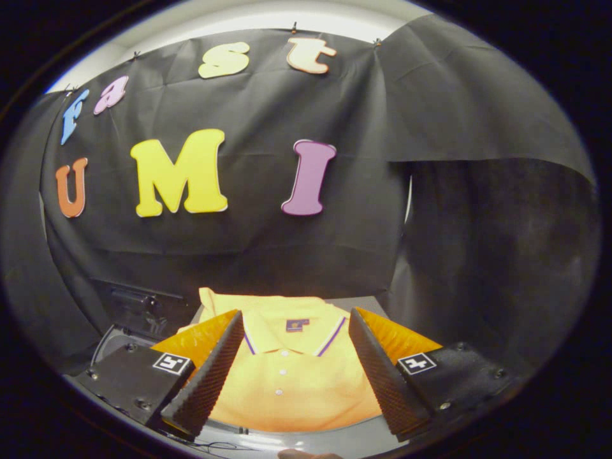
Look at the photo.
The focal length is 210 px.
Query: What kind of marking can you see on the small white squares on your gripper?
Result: Black-and-white tag patterns
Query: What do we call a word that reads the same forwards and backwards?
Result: It's called a palindrome.
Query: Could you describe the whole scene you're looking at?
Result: Through a round fisheye view, I see a yellow-orange polo shirt laid out between my two gripper fingers. Behind it hangs black cloth decorated with colourful letters, and a bit of pale wall or ceiling shows above the cloth.
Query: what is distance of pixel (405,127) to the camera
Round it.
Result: About 50 centimeters.
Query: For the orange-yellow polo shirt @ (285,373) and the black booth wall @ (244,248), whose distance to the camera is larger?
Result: The black booth wall.
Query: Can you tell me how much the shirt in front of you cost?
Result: I can't tell its price.
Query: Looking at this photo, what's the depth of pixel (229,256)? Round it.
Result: About 68 centimeters.
